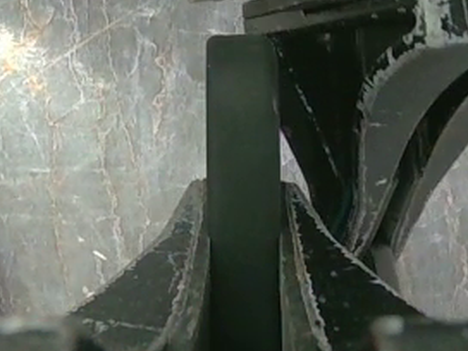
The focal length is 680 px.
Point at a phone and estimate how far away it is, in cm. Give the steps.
Pixel: (241, 112)
Edges: (210, 246), (278, 245)
Span in pixels = √((278 − 210)² + (246 − 245)²) = 68 px
True span ≈ 1.1 cm
Distance = focal length × true span ÷ span in pixels = 680 × 1.1 ÷ 68 = 11.0 cm
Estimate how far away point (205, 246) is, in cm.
11.0
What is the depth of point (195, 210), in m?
0.129
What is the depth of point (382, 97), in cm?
13.8
